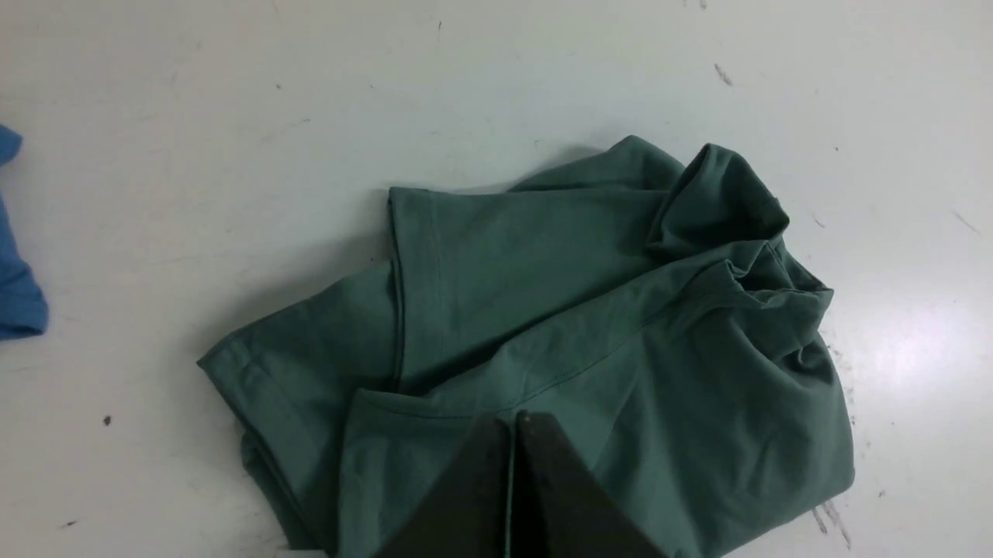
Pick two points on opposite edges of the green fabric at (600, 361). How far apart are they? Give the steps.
Physical size ≈ 31.8 cm
Opposite edges: (245, 439), (822, 314)
Size in the image = √((822 - 245)² + (439 - 314)²) = 590 px
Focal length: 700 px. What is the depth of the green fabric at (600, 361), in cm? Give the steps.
Distance from the camera = focal length · physical size / size in the image = 700 · 31.8 / 590 = 37.7 cm
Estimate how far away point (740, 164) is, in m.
0.406
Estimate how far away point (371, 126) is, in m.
0.422
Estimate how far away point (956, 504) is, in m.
0.514
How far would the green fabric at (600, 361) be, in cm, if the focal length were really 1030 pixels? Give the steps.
Distance from the camera = focal length · physical size / size in the image = 1030 · 31.8 / 590 = 55.5 cm
